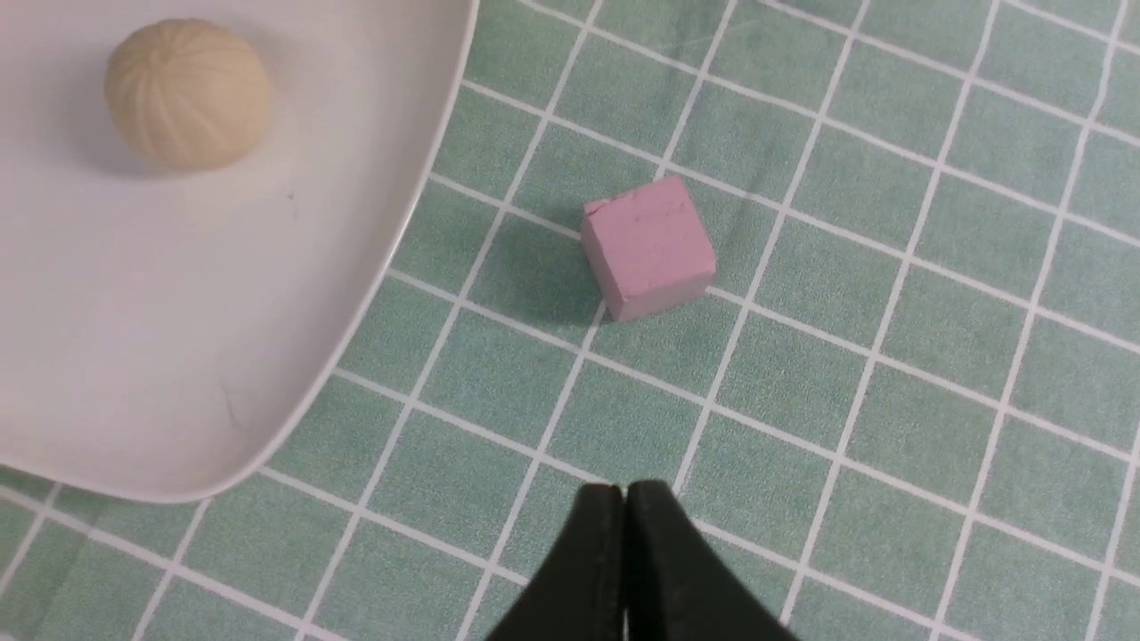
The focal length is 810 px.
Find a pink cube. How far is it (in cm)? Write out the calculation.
Location: (647, 246)
Opposite edges: (629, 192), (668, 308)
Size in pixels = sqrt((668 - 629)**2 + (308 - 192)**2) = 122 px
Physical size ~ 4.4 cm
Depth = focal length * physical size / size in pixels = 810 * 4.4 / 122 = 29.2 cm
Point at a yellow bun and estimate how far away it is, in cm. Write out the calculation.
Location: (188, 90)
Opposite edges: (115, 124), (262, 65)
Size in pixels = sqrt((262 - 115)**2 + (124 - 65)**2) = 158 px
Physical size ~ 5.2 cm
Depth = focal length * physical size / size in pixels = 810 * 5.2 / 158 = 26.7 cm
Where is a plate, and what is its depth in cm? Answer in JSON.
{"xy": [191, 281], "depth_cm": 29.0}
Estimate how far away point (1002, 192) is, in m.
0.317
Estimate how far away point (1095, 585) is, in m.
0.284
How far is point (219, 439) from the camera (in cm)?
27.1
